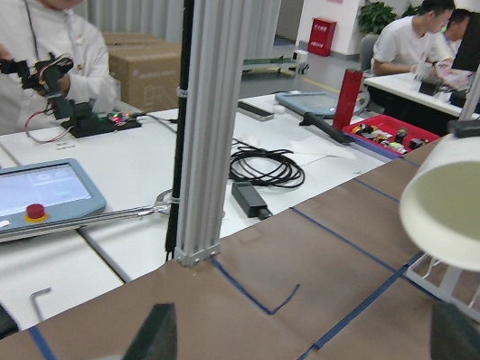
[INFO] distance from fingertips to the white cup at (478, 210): 0.192 m
